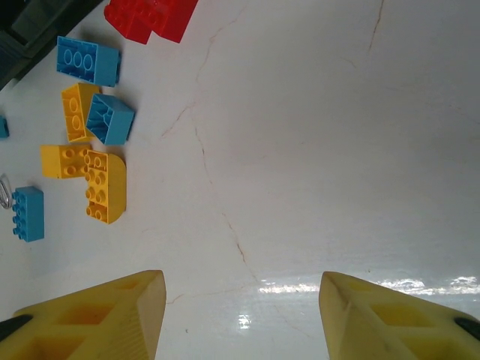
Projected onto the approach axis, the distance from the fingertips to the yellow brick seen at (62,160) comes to 18.1 cm.
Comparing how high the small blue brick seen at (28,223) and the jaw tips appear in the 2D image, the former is higher.
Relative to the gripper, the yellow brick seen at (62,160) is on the left.
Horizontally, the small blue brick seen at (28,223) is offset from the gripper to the left.
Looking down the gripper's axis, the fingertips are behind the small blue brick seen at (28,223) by 22.7 cm.
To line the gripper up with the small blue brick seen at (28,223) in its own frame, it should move 26.3 cm to the left and 13.8 cm down.
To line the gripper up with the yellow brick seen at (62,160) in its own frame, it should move 16.7 cm to the left and 3.4 cm down.
